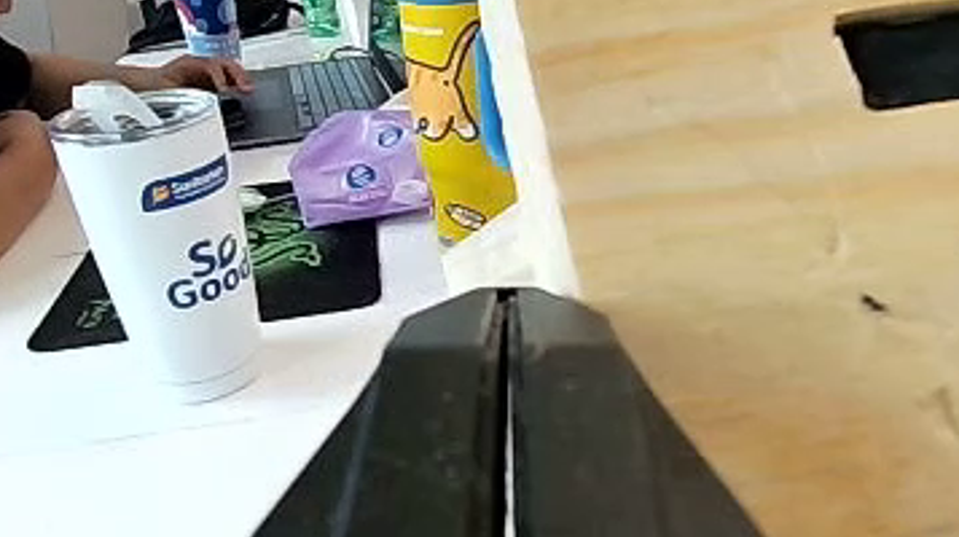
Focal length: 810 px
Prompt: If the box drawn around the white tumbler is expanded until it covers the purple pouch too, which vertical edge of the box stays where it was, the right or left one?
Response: left

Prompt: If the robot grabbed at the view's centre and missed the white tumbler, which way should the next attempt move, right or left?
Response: left

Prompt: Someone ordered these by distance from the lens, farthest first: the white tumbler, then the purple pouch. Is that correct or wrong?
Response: wrong

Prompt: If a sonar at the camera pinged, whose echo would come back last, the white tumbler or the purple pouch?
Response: the purple pouch

